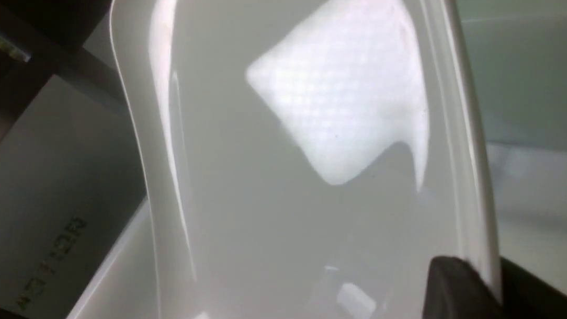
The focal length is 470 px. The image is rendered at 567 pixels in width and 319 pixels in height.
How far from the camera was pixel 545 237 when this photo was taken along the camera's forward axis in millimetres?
350

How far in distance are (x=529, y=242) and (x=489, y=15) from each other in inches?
6.72

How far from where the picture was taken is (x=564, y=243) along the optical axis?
1.110ft

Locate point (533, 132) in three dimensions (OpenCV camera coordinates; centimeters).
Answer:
(20.0, -2.2, 37.8)

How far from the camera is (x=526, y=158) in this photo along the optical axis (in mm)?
398

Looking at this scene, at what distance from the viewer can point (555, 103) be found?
0.338 metres

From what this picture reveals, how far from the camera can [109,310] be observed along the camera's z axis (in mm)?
452

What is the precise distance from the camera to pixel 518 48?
31.7cm

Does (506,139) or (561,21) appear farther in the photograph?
(506,139)

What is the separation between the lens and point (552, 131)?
1.196 ft

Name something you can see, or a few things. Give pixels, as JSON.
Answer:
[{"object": "plate", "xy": [291, 179]}]

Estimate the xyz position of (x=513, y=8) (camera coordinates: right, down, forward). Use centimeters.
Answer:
(15.0, -9.9, 30.9)

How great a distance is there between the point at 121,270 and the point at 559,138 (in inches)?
15.79

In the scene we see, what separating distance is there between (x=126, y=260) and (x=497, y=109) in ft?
1.183

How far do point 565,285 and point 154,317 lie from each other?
36.5 cm

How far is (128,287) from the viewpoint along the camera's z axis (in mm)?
461
